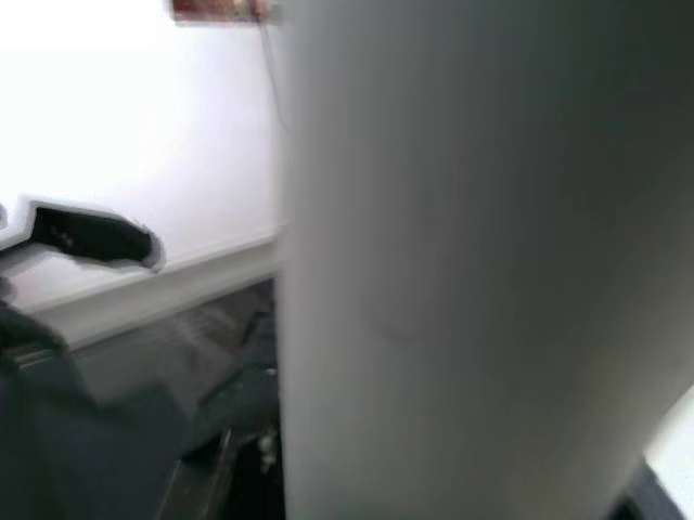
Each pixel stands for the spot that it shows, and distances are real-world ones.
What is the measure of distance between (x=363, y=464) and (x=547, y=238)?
0.128 feet

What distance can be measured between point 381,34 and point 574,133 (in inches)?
0.84

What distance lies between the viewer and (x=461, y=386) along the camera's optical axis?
51 mm

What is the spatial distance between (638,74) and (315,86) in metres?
0.032

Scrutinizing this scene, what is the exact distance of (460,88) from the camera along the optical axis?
44mm

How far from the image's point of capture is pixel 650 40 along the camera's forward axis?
0.132 feet

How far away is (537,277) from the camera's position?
46 mm

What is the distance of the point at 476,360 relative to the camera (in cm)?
5.0

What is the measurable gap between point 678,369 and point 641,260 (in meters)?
0.016

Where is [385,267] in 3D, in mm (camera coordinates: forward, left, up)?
(50, -4, -1)

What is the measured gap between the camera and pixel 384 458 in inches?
2.32

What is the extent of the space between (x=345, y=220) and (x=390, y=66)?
1.7cm

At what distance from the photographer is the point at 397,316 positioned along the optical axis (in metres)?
0.051

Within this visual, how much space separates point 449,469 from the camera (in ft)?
0.188

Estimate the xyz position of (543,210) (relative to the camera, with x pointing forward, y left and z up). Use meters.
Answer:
(0.045, -0.020, 0.005)

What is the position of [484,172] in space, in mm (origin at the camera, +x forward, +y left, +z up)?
(44, -14, 8)

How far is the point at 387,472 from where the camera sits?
0.196 ft
